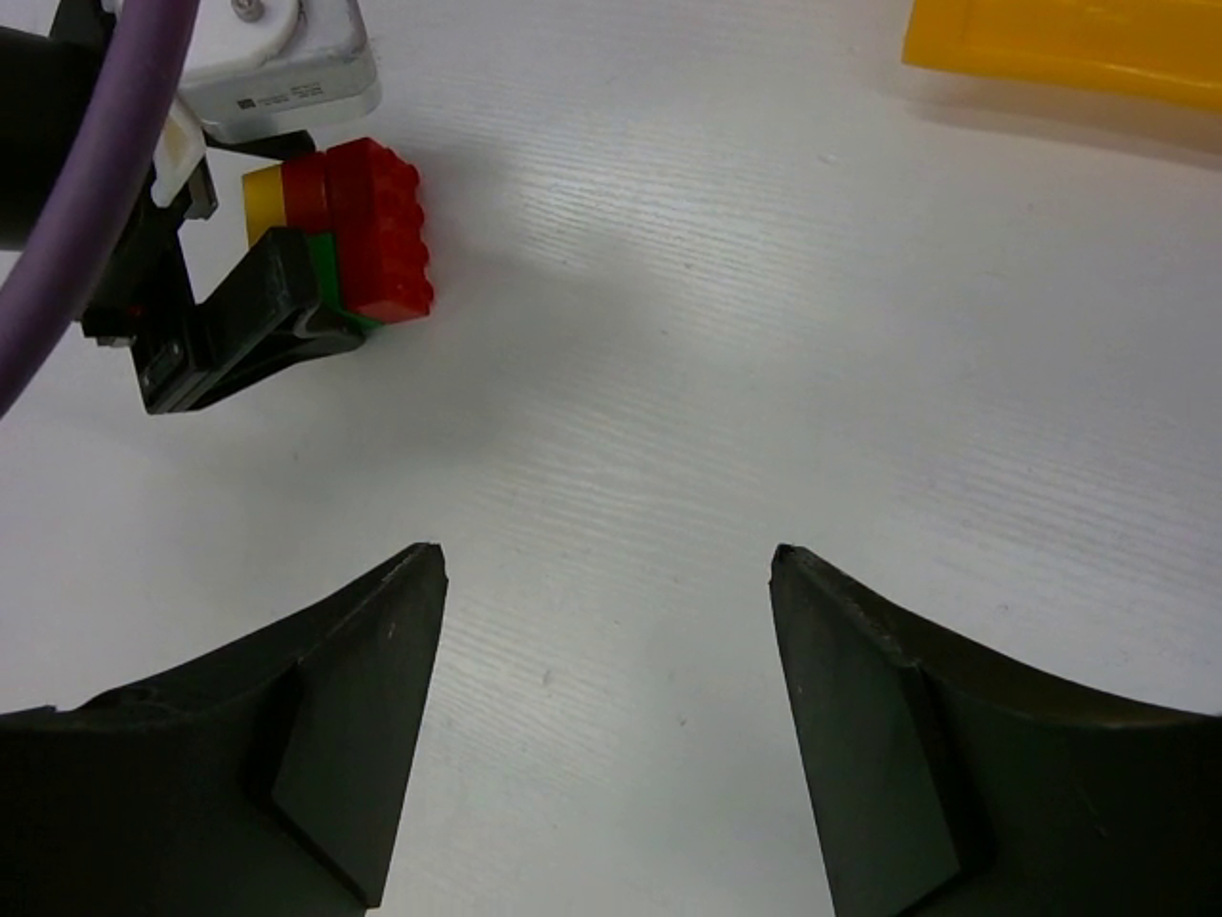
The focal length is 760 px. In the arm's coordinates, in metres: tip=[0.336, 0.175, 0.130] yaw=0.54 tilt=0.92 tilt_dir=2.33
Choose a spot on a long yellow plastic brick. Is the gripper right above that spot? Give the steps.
Long yellow plastic brick: pixel (1156, 48)
Going straight down, the gripper lands at: (707, 523)
Error right in the picture ≈ 0.131 m
Error up in the picture ≈ 0.133 m
Picture right, in the arm's axes = (cos(yaw), sin(yaw)) = (cos(0.54), sin(0.54)) = (0.858, 0.514)
Picture up, in the arm's axes = (-sin(yaw), cos(yaw)) = (-0.514, 0.858)
Move = error right × picture right + error up × picture up = 0.131 × (0.858, 0.514) + 0.133 × (-0.514, 0.858) = (0.044, 0.181) m
Goal = tip + move = (0.336, 0.175) + (0.044, 0.181) = (0.380, 0.356) m
Distance to move = √(0.044² + 0.181²) = 0.186 m
Lined up (within 0.02 m)? 0.186 ≥ 0.02, so no
